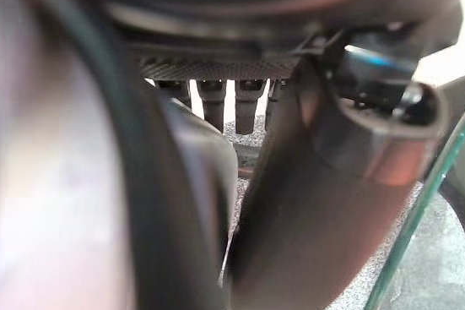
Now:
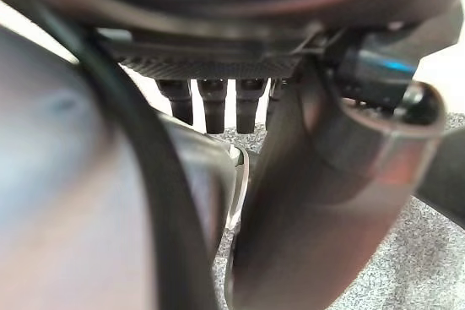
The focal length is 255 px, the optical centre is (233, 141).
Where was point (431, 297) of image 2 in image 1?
[419, 252]
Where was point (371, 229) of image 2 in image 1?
on the gripper
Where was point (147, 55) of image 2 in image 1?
on the gripper
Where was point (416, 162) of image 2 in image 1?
on the gripper
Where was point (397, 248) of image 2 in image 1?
hidden
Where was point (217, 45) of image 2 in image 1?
on the gripper
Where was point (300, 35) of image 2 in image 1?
on the gripper
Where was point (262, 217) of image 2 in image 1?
on the gripper
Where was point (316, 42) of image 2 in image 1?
on the gripper
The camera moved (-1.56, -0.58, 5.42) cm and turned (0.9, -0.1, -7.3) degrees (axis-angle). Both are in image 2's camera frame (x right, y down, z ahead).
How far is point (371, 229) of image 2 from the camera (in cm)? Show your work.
Same point in image 1: it moves with the camera, so can't triangulate
Depth by eye ≈ 6.5 cm
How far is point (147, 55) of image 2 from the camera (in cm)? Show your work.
Same point in image 1: it moves with the camera, so can't triangulate
Depth by eye ≈ 7.1 cm
